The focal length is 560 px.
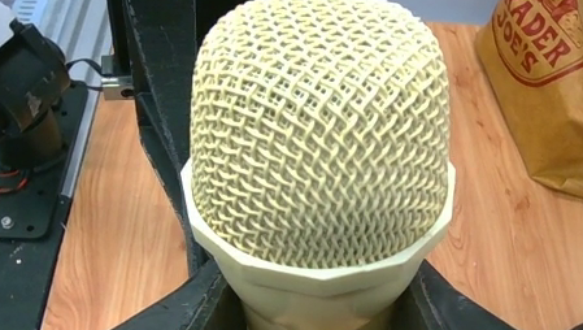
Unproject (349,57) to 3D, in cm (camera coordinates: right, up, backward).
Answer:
(0.8, 1.5, -7.8)

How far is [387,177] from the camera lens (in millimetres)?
81

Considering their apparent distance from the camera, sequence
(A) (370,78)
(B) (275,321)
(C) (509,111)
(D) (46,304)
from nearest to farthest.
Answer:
(A) (370,78) < (B) (275,321) < (D) (46,304) < (C) (509,111)

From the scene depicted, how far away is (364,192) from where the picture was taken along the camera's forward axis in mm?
81

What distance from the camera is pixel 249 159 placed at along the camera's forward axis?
0.268ft

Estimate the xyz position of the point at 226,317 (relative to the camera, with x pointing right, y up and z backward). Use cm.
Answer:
(-1.2, -2.9, -10.4)

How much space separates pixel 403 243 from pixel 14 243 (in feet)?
1.668

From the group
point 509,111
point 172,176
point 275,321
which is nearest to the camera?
point 275,321

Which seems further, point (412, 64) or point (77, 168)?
point (77, 168)

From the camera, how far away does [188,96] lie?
0.173 meters

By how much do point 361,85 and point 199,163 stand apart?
0.031 metres

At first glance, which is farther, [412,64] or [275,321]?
[275,321]

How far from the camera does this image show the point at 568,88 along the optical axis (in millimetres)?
532

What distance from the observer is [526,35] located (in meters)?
0.575

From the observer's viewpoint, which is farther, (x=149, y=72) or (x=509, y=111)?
(x=509, y=111)

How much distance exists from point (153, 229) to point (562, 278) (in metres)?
0.403

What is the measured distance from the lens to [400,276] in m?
0.092

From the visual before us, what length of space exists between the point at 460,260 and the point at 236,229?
1.605 feet

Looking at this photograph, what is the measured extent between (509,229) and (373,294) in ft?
1.694

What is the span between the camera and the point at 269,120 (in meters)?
0.079

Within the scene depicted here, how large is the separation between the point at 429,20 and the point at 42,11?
514 millimetres

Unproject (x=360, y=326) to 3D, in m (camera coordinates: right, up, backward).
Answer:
(0.013, -0.031, -0.106)

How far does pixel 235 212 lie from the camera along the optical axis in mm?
87
